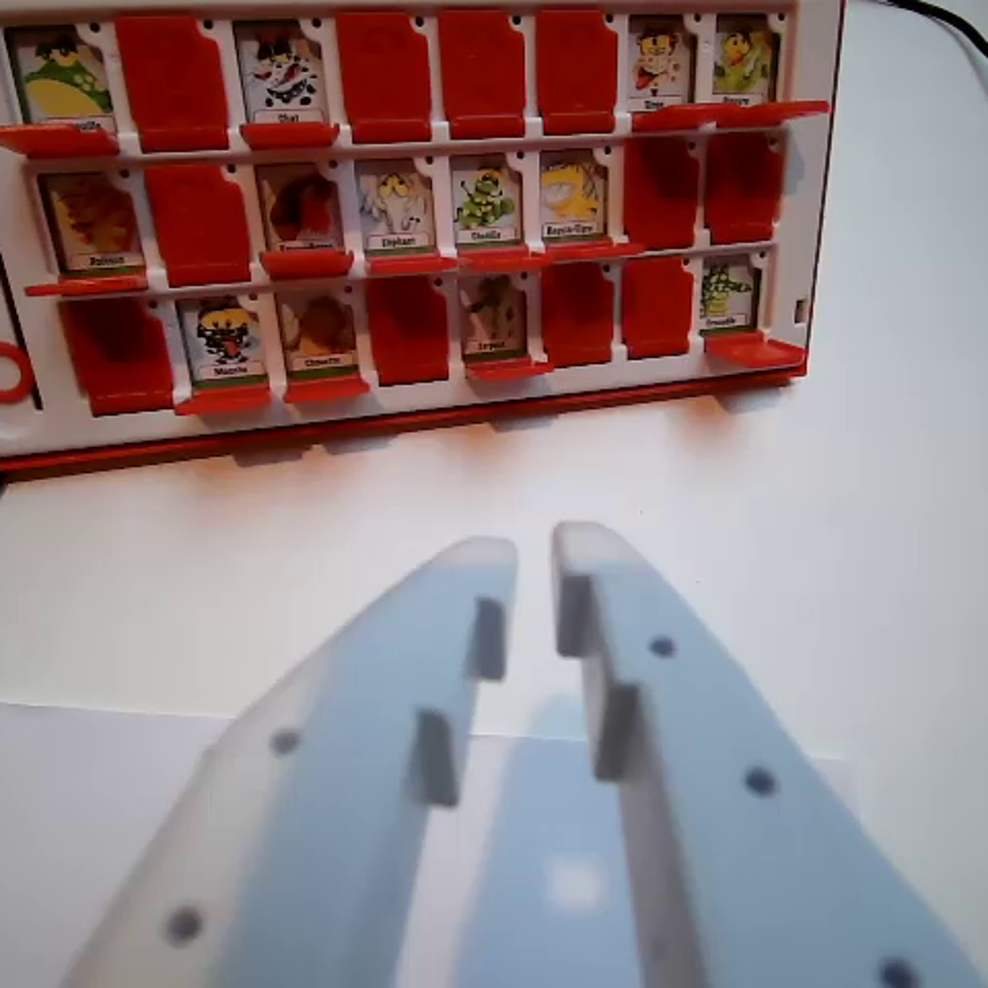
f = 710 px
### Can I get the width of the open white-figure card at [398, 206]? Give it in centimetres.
2.4 cm.

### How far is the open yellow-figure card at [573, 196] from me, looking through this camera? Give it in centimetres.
25.2 cm.

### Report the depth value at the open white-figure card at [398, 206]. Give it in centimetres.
24.2 cm.

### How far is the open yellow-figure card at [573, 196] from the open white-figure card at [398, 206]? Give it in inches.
2.4 in.

